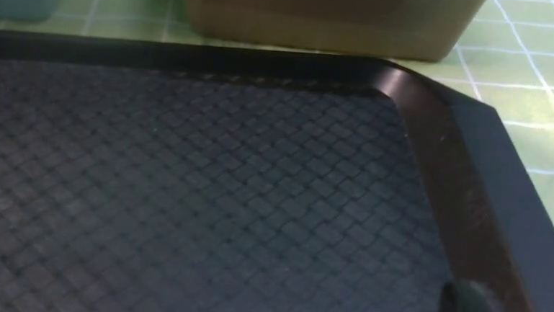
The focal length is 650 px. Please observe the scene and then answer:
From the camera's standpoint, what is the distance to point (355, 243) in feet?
0.89

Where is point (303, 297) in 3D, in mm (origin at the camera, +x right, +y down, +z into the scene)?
(10, 52, 242)

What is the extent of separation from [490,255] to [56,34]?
0.25 m

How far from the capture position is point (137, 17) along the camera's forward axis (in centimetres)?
39.6

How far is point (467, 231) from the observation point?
266 mm

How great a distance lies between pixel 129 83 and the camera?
1.112ft

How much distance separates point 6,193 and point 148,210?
60 mm

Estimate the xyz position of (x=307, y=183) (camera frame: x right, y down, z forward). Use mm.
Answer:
(14, 12, 295)

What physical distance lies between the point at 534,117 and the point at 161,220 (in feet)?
0.73

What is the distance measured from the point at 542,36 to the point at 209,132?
250 mm

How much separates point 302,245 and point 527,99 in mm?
190

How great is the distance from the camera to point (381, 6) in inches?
14.05

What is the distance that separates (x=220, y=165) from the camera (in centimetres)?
29.7

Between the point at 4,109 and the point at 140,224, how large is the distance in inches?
3.96

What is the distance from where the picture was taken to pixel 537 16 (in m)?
0.45

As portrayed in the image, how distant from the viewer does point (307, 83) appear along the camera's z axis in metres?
0.35

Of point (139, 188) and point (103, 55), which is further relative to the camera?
point (103, 55)

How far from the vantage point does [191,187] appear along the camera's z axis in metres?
0.29

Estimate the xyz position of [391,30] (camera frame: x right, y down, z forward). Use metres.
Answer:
(0.066, -0.072, 0.373)

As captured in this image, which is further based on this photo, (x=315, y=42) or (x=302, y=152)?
(x=315, y=42)
